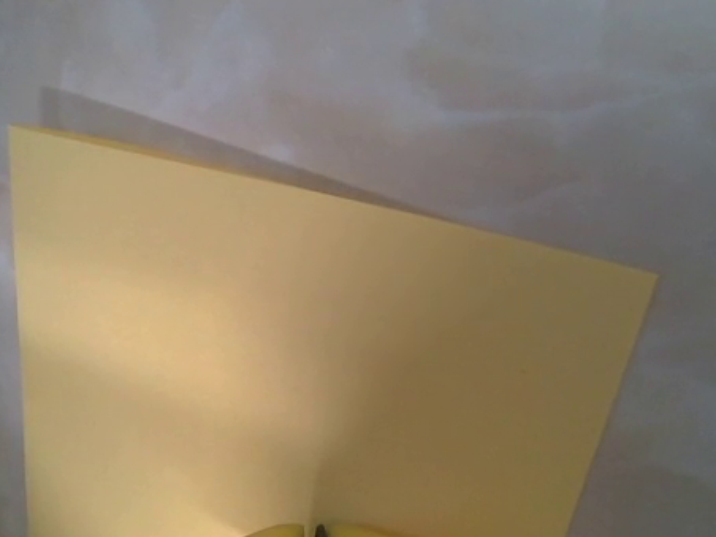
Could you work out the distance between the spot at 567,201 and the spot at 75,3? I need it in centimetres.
roughly 8 centimetres
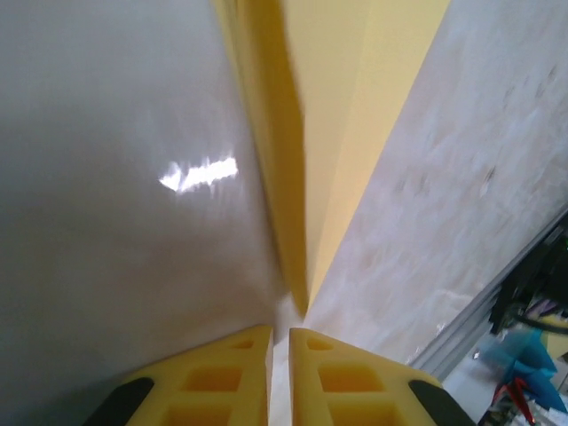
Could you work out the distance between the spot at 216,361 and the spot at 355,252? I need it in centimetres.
roughly 5 centimetres
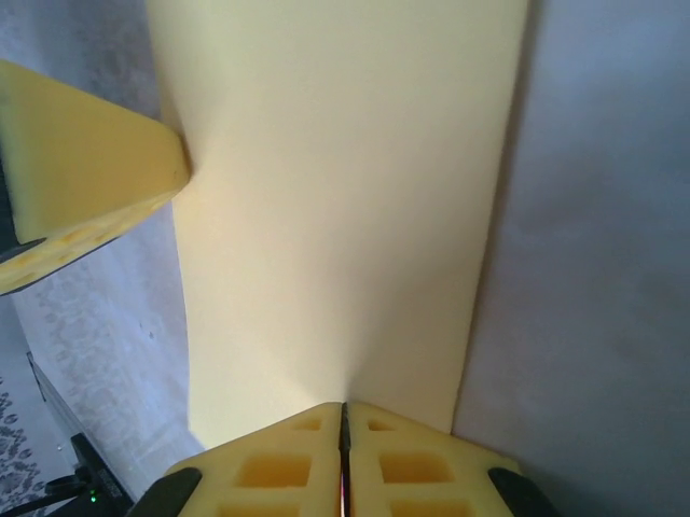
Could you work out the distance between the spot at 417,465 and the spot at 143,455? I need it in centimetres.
roughly 24 centimetres
